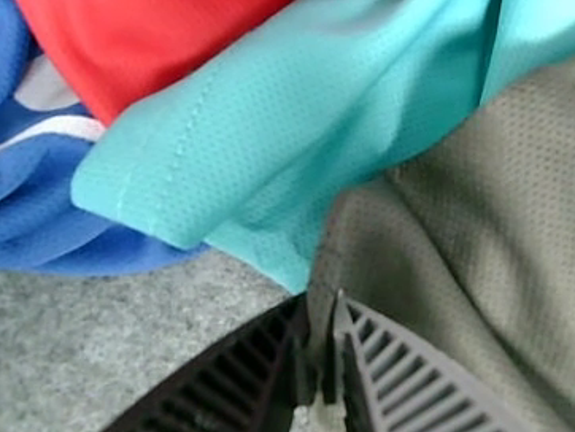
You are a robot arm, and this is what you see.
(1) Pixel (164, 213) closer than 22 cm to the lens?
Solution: Yep
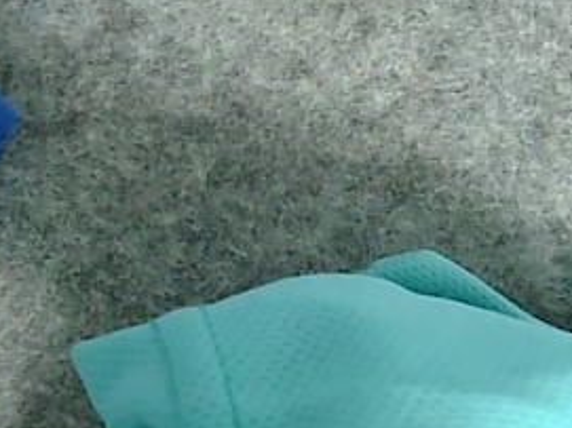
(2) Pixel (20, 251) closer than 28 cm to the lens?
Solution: Yep
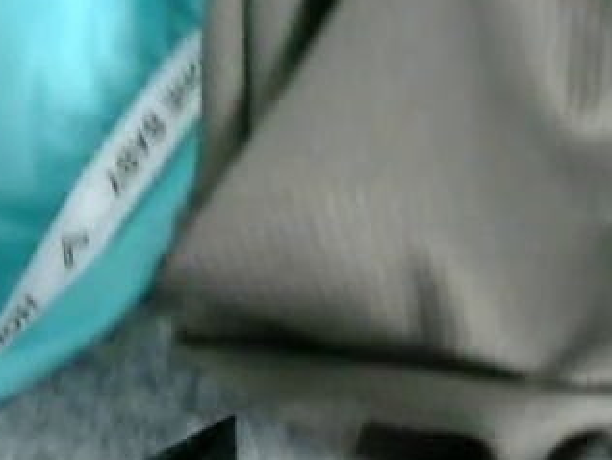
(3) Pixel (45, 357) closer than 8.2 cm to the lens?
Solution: Nope
